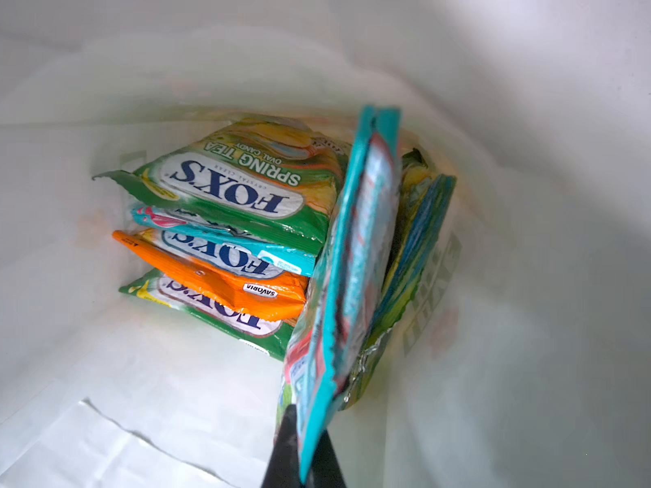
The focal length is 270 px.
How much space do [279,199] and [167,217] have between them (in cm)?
8.2

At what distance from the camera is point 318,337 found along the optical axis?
0.270ft

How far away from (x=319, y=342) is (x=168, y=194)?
0.486 feet

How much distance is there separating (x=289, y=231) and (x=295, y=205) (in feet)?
0.05

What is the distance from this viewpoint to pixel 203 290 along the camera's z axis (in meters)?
0.19

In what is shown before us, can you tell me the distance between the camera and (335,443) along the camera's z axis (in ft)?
0.54

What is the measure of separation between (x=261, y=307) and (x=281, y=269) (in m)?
0.03

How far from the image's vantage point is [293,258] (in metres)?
0.17

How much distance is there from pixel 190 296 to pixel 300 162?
0.12m

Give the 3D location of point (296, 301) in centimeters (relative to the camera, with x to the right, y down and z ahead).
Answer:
(-2.1, 3.6, 17.9)

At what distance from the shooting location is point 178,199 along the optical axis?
172 mm

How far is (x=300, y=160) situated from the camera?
193 mm

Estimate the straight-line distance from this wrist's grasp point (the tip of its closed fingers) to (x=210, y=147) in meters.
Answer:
0.17

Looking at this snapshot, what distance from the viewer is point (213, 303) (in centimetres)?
19.3

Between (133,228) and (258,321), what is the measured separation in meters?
0.12

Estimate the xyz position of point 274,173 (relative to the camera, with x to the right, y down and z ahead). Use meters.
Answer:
(-0.035, -0.043, 0.182)

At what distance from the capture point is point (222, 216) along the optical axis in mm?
170

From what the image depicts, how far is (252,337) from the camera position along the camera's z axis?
0.632 feet

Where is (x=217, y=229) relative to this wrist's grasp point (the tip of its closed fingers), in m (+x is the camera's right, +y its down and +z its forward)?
(-0.062, -0.065, 0.085)

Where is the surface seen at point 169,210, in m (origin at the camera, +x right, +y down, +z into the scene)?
(-0.107, -0.021, 0.179)
